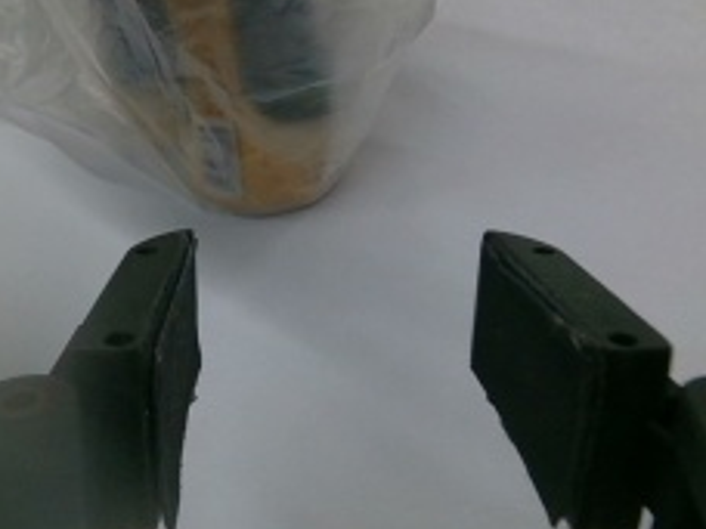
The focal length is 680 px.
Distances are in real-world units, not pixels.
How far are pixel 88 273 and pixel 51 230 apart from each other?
0.033 metres

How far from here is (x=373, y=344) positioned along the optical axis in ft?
0.665

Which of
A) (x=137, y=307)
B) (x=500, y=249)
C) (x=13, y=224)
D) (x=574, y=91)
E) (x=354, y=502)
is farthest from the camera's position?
(x=574, y=91)

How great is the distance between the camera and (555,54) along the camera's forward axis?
321 mm

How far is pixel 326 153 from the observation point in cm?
23.8

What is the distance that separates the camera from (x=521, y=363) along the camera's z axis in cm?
9.0

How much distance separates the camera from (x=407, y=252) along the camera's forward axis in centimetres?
23.3

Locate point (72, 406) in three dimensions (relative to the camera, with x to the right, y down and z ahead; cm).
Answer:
(-2.7, 1.4, 6.4)

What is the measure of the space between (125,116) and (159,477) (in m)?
0.219

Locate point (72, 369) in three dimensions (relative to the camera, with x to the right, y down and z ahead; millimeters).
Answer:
(-29, 11, 68)

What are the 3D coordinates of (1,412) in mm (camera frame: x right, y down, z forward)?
(-34, 15, 63)

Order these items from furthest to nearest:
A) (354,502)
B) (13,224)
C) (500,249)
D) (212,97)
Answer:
1. (13,224)
2. (212,97)
3. (354,502)
4. (500,249)

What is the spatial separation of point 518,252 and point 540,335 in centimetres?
1.7

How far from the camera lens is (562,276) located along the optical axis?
3.52 inches

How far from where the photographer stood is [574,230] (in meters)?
0.238

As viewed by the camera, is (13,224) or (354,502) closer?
(354,502)

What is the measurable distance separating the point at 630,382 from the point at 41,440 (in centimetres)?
5.9

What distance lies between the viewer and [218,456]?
178mm

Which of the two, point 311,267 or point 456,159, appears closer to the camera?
point 311,267

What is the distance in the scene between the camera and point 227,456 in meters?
0.178

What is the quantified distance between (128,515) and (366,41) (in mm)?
180

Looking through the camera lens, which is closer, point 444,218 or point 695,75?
point 444,218
